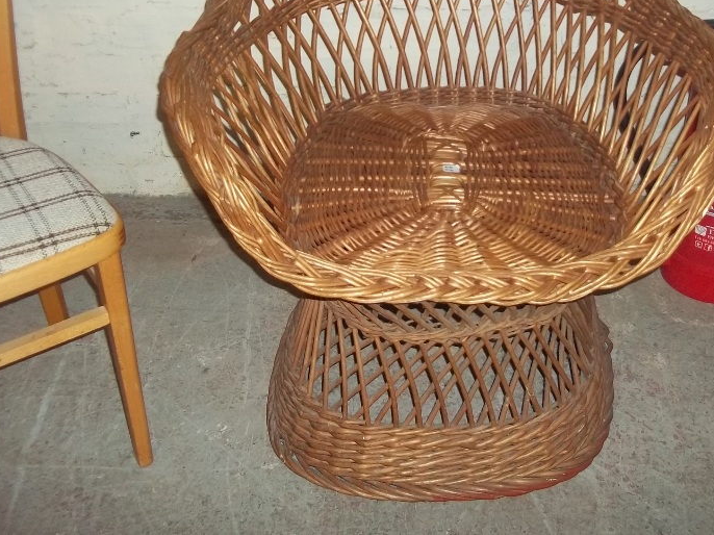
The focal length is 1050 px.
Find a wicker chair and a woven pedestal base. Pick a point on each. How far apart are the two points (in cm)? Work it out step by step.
Wicker chair: at (449, 144), depth: about 139.3 cm
Woven pedestal base: at (439, 398), depth: about 128.3 cm
Gap in the image plane: about 31.0 cm
Depth gap = 139.3 - 128.3 = 11.0 cm
Straight-line distance = sqrt(gap in the image plane^2 + depth gap^2) = sqrt(31.0^2 + 11.0^2) = 32.9 cm
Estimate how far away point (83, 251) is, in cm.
118.1
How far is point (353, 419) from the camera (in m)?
1.284
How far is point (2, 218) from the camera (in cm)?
118.1
